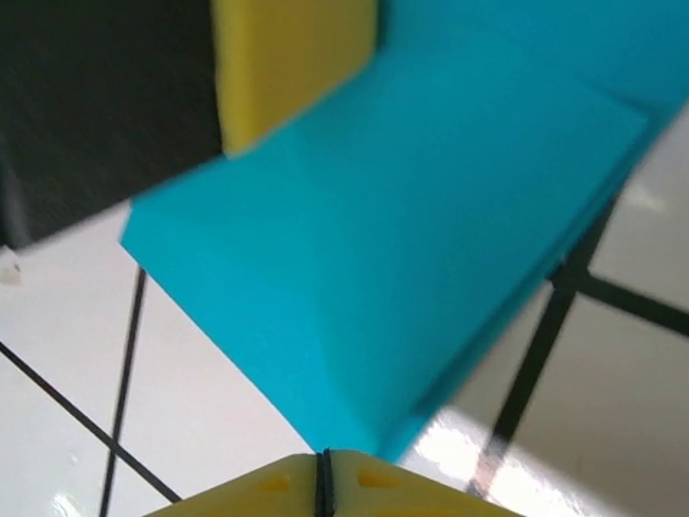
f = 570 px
> Identify the one closer to the camera: the spot at pixel column 380, row 82 or the spot at pixel column 192, row 153.
the spot at pixel column 192, row 153
> How far into the scene is the spot at pixel column 453, row 478, counting from the camera?
0.11 m
> What is the distance between the spot at pixel column 576, row 113 and the spot at pixel column 213, row 363, measured point to point?
0.10 m
> Depth reading at the spot at pixel column 69, row 193?
0.08 m
> what is distance of the spot at pixel column 213, row 363 to the camera
0.14 m
> How far away does the spot at pixel column 527, row 481 sit from the point where this was shot?
0.10 m
> Measure the straight-line distance from the spot at pixel column 192, row 153 to the spot at pixel column 380, row 82.
0.04 m
